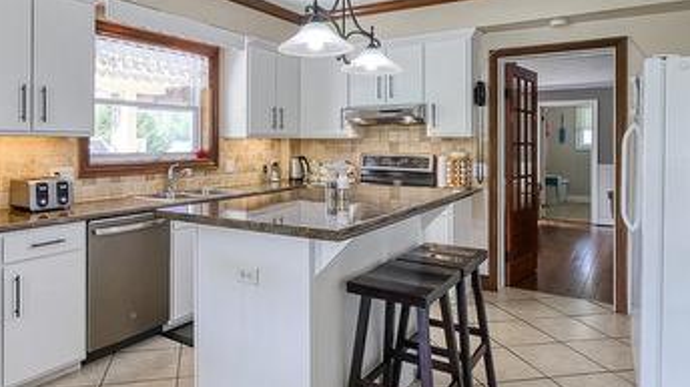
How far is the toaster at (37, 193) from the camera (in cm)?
292.6
